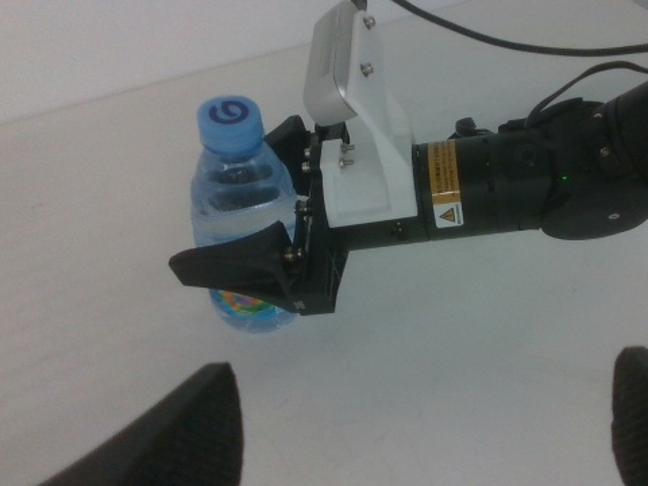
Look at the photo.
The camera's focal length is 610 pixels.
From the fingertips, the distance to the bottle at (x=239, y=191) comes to 9.1 inches.
